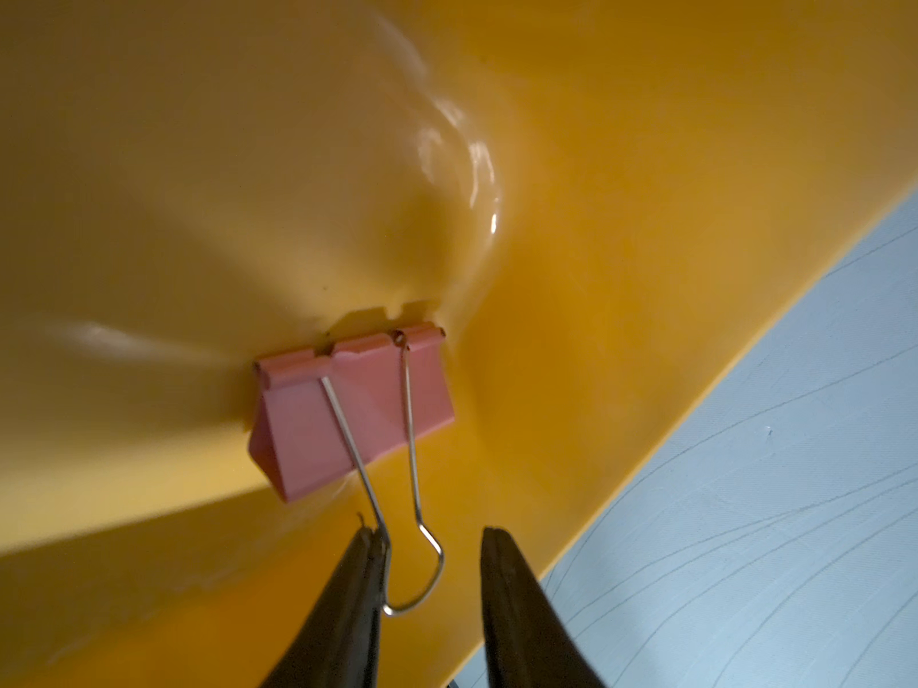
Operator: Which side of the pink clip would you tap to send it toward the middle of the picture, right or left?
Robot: left
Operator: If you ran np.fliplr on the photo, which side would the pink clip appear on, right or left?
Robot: right
